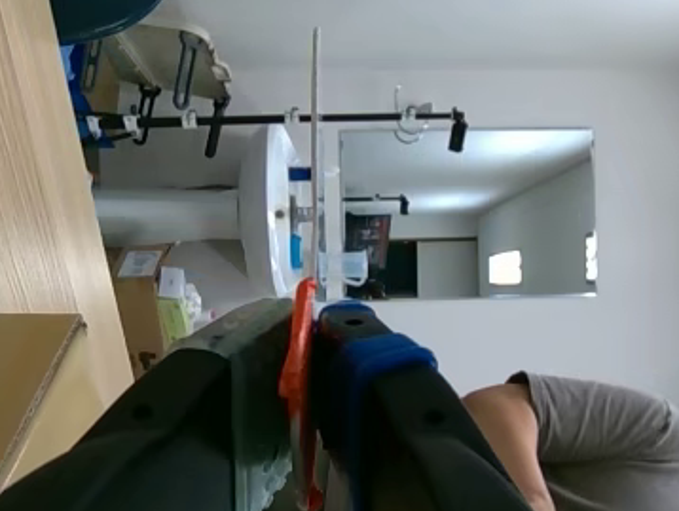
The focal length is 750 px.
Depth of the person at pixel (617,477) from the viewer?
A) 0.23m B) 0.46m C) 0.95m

C

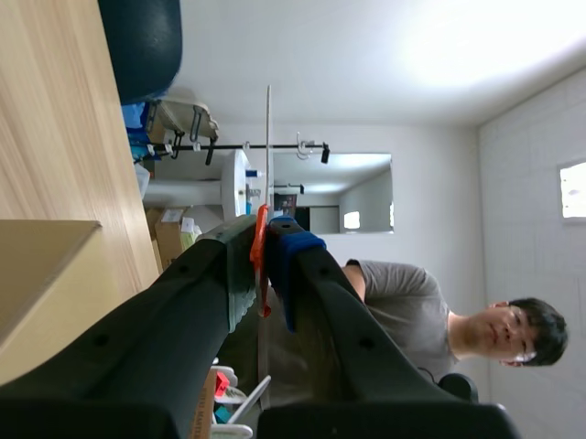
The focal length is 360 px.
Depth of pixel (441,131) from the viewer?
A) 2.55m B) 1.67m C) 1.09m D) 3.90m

A

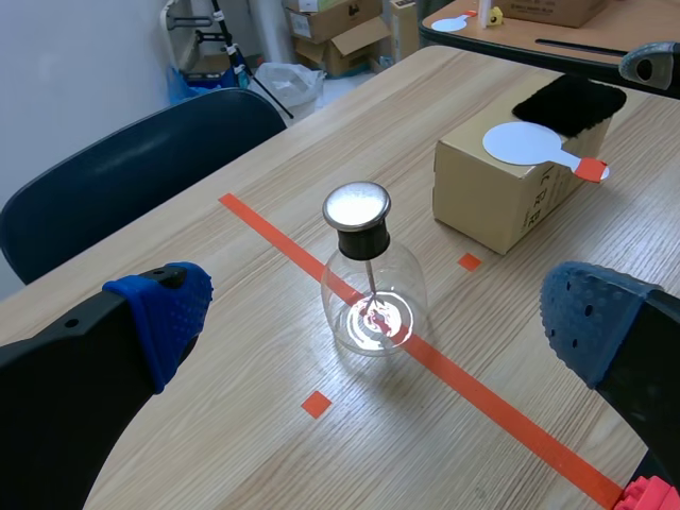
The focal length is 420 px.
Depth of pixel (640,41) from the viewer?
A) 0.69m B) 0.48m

A

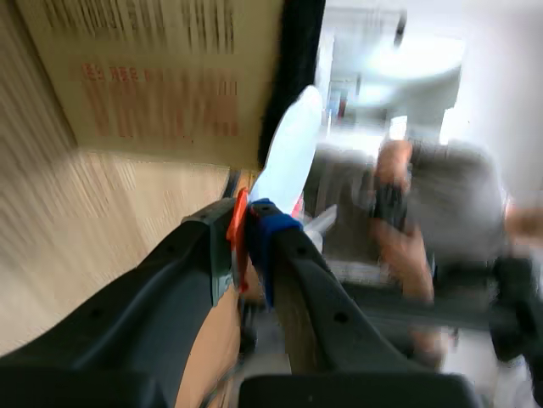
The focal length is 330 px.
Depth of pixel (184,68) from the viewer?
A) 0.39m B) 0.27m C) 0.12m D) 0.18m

C

